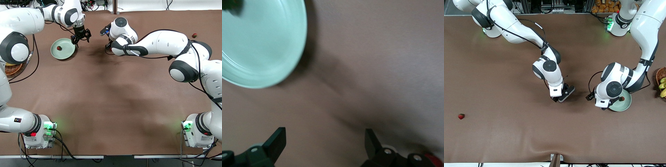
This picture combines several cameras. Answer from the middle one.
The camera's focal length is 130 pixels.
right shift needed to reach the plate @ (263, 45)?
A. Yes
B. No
B. No
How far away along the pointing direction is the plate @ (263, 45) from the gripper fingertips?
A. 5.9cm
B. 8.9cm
A. 5.9cm
